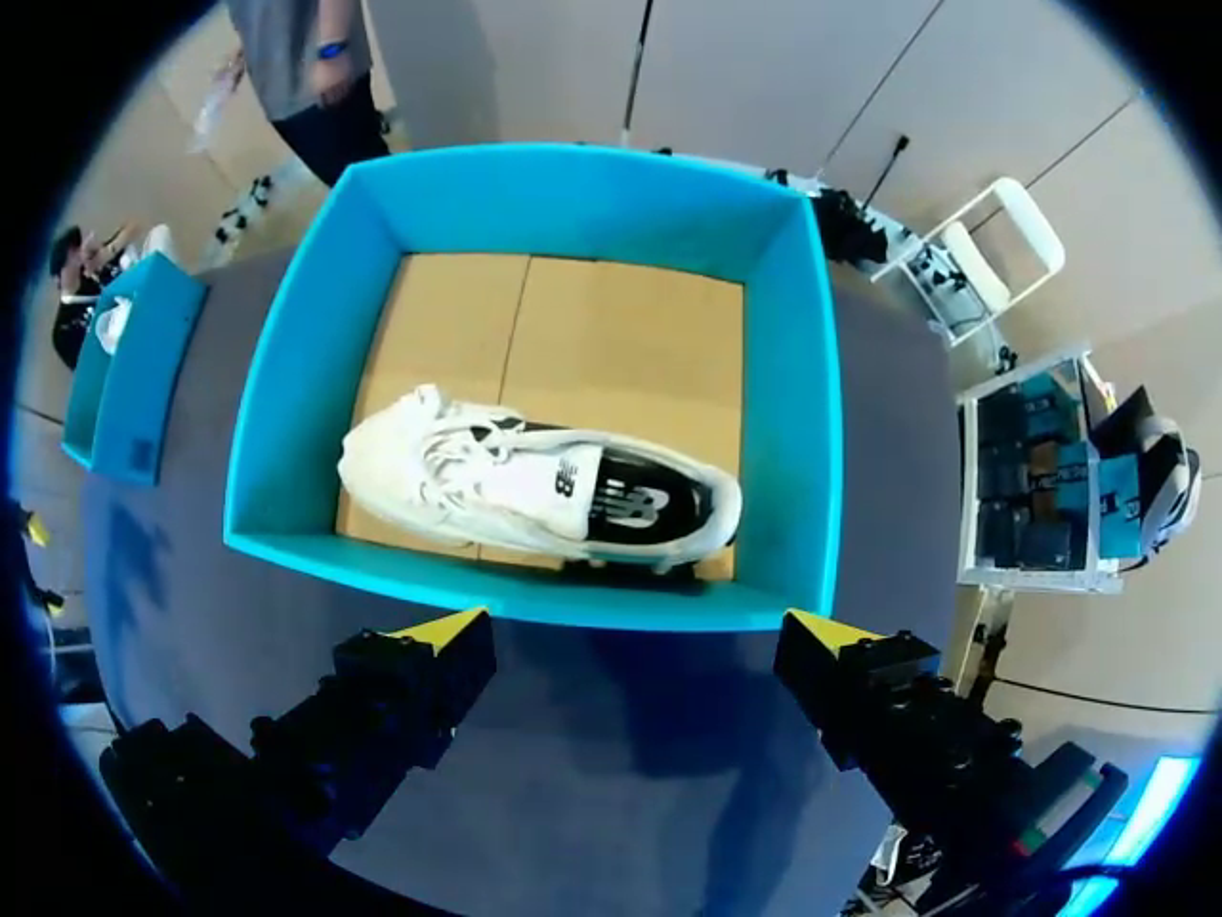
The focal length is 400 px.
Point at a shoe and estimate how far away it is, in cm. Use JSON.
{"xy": [455, 472], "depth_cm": 22.5}
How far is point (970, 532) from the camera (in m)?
1.126
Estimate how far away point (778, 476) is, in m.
0.269
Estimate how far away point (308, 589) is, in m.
0.273
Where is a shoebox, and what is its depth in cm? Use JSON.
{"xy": [663, 319], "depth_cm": 34.8}
